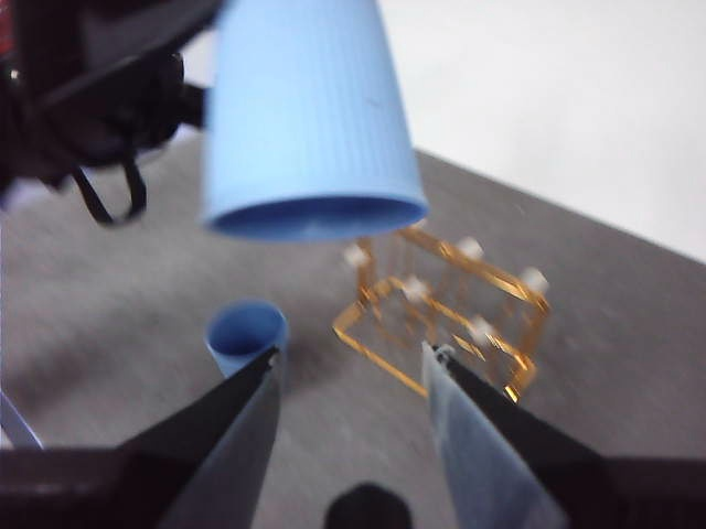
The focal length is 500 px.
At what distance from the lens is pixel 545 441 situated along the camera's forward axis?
86 mm

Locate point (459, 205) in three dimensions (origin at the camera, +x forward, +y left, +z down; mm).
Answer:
(846, -166, -98)

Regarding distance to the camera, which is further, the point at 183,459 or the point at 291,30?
the point at 291,30

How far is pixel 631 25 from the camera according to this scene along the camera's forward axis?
2.105 ft

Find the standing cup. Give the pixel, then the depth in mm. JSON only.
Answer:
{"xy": [245, 331], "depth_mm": 567}

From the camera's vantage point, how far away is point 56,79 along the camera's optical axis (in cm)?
21.6

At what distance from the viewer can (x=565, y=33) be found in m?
0.699

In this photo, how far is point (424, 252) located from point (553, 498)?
2.269 ft

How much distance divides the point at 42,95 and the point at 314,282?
50.8cm

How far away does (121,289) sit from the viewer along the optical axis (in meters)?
0.695

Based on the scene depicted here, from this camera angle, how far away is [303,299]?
0.688m

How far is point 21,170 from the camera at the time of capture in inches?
10.48

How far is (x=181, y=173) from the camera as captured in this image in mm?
906

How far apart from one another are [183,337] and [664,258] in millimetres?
702

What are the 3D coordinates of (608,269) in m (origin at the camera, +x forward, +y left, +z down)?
(0.735, -0.363, 0.010)

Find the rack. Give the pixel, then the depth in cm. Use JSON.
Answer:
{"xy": [415, 288], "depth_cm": 51.9}

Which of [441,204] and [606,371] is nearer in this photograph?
[606,371]

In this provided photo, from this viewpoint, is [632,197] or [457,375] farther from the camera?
[632,197]

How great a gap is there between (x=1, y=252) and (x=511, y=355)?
746 mm
